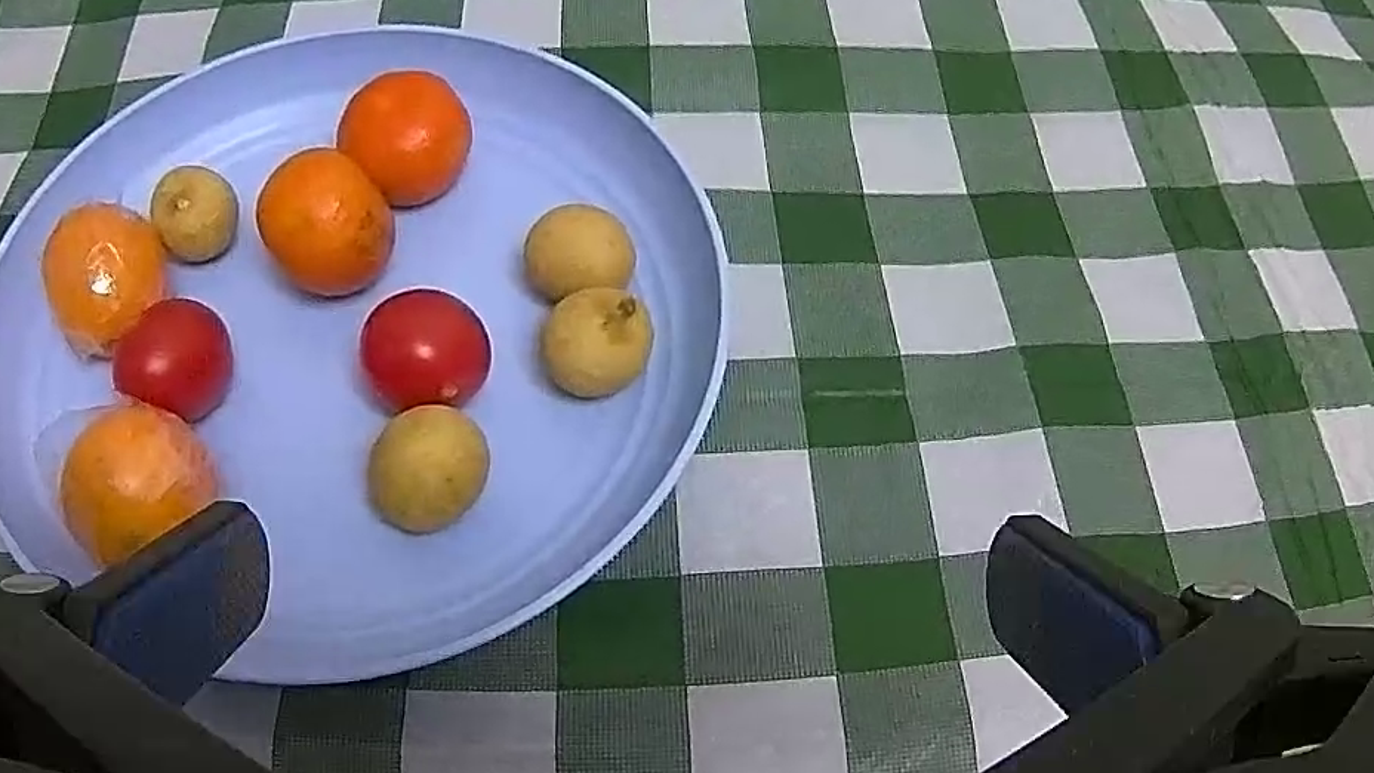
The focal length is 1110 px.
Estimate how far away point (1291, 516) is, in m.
0.249
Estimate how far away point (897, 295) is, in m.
0.299
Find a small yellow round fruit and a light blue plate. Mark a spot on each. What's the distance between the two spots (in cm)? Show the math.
Small yellow round fruit: at (428, 465), depth: about 23.7 cm
Light blue plate: at (362, 599), depth: about 23.7 cm
Offset across the image: about 3.6 cm
Depth offset = 23.7 - 23.7 = 0.0 cm
Total distance = sqrt(offset across the image^2 + depth offset^2) = sqrt(3.6^2 + 0.0^2) = 3.6 cm
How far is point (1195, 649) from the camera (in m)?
0.076
